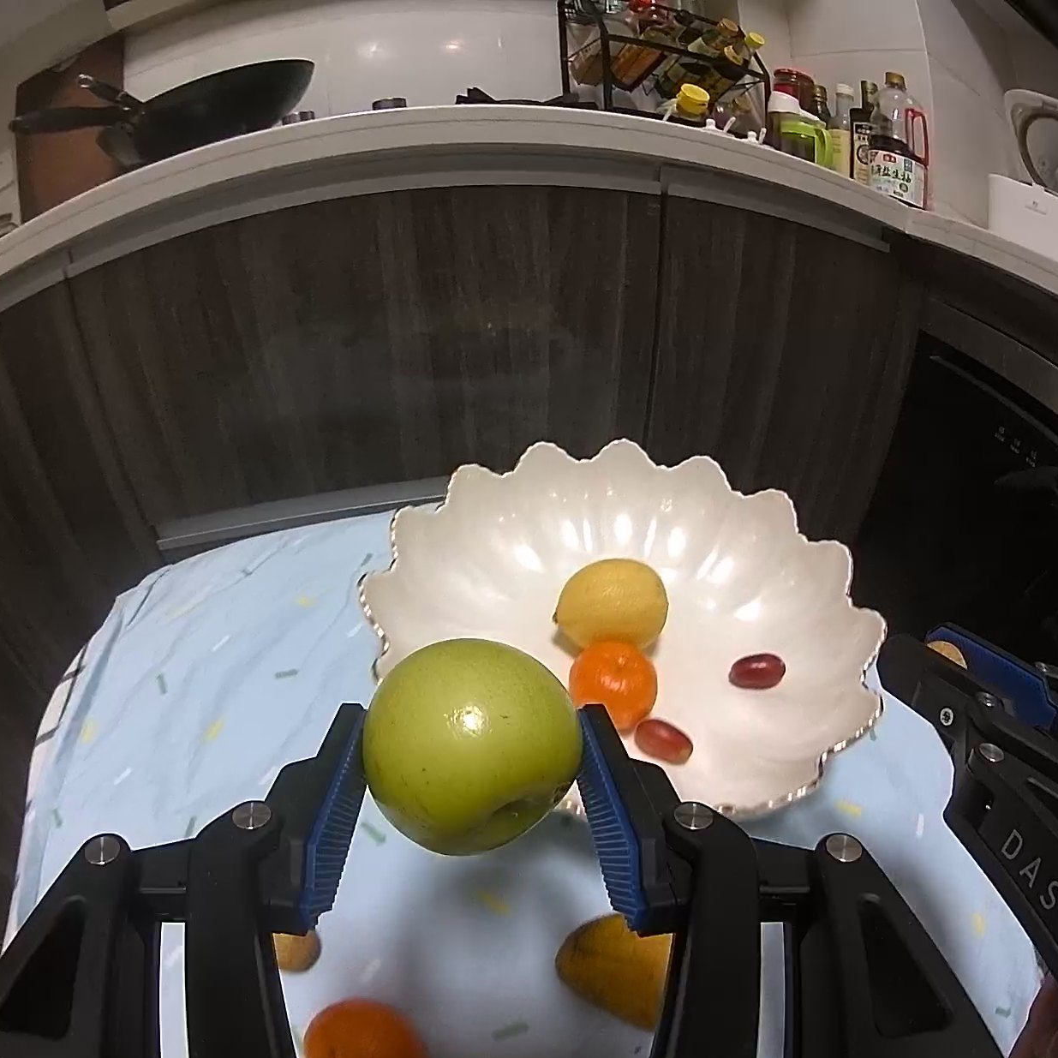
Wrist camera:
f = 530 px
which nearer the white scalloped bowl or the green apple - The green apple
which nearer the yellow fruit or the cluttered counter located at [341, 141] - The yellow fruit
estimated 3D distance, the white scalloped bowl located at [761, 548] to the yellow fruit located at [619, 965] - 271 mm
